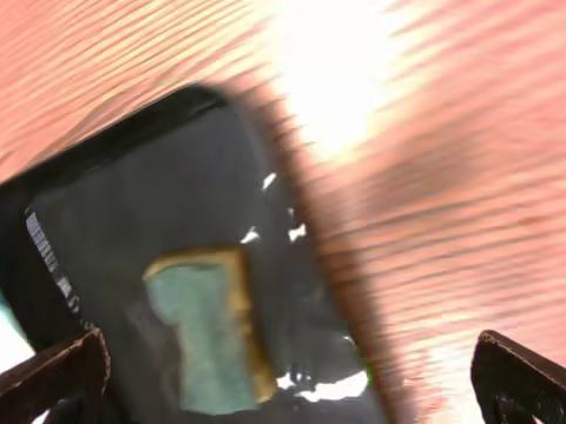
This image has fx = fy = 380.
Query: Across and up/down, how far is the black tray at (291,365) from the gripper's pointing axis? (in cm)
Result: 0.2 centimeters to the right; 11.3 centimeters down
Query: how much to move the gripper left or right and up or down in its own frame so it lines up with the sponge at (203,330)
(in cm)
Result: 4.8 centimeters to the left; 7.8 centimeters down
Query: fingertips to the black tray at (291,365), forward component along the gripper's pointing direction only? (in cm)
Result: 10.2 centimeters
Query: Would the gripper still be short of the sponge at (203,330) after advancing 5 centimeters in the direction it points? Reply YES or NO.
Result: YES
